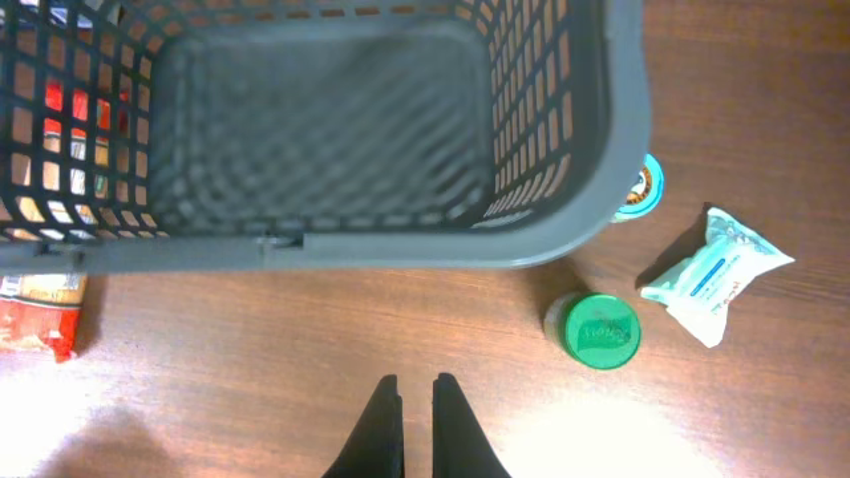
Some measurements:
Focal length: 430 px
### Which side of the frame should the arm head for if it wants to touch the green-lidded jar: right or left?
Right.

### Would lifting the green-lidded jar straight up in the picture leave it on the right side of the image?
Yes.

